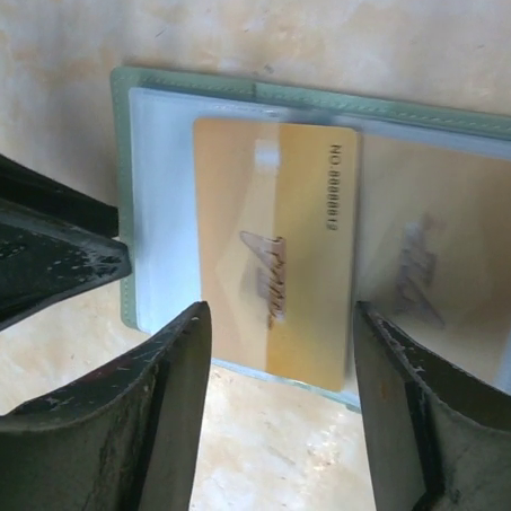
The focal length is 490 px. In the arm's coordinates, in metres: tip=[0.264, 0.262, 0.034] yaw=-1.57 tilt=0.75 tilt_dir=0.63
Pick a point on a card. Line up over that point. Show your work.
Card: at (276, 169)
Where the gripper would land: (298, 299)
Error right in the image ≈ -0.006 m
Error up in the image ≈ 0.042 m
Image right, in the arm's axes = (cos(yaw), sin(yaw)) = (cos(-1.57), sin(-1.57)) = (0.001, -1.000)
Image up, in the arm's axes = (-sin(yaw), cos(yaw)) = (1.000, 0.001)
Move = error right × image right + error up × image up = -0.006 × (0.001, -1.000) + 0.042 × (1.000, 0.001) = (0.042, 0.006) m
Goal = tip + move = (0.264, 0.262) + (0.042, 0.006) = (0.306, 0.268) m
Distance to move = √(0.042² + 0.006²) = 0.042 m
Already lined up (within 0.02 m)? 0.042 ≥ 0.02, so no
